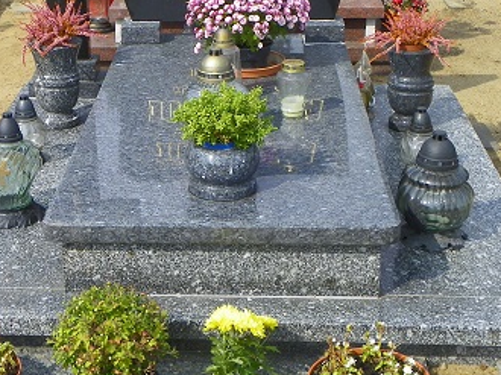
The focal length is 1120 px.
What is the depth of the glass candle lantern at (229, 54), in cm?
415.1
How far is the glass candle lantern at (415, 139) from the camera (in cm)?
380.0
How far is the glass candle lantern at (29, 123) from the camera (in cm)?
408.2
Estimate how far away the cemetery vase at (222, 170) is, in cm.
332.0
